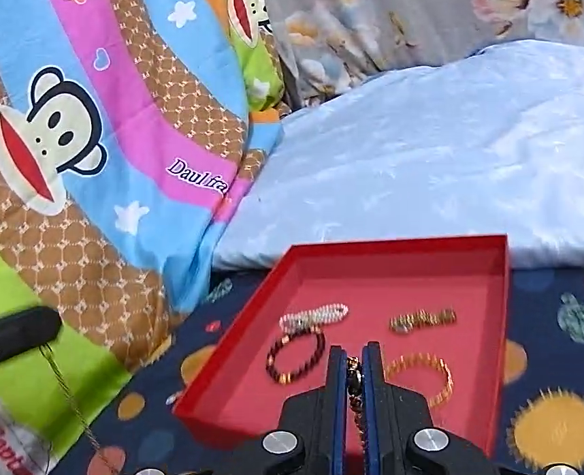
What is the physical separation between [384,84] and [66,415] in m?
0.99

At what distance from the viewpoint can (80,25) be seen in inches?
22.97

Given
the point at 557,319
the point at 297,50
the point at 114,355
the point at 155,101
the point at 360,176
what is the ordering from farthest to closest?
the point at 297,50 → the point at 155,101 → the point at 360,176 → the point at 114,355 → the point at 557,319

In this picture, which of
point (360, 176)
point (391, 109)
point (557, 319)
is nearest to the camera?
point (557, 319)

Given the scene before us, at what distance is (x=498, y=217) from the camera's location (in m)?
0.41

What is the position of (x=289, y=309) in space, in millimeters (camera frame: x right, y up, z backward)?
(-3, -78, -459)

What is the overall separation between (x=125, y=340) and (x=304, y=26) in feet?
3.31

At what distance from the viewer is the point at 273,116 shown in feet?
3.11

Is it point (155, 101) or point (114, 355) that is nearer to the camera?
point (114, 355)

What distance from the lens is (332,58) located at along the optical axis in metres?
1.17

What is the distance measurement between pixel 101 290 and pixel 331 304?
0.977 feet

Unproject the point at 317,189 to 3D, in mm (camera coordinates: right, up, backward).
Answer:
(37, 70, -617)

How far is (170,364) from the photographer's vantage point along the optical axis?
44.7 centimetres

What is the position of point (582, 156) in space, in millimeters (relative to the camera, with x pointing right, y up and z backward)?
(386, 116, -464)

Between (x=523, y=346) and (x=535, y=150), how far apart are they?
34.6 cm

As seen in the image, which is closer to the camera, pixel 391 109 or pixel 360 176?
pixel 360 176

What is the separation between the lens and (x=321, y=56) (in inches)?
46.14

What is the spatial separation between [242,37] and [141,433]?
2.979 ft

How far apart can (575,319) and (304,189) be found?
42.4 cm

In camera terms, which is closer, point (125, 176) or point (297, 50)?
point (125, 176)

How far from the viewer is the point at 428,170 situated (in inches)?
22.12

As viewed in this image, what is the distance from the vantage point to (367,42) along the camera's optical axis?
1.09 metres

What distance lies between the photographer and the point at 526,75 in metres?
0.82
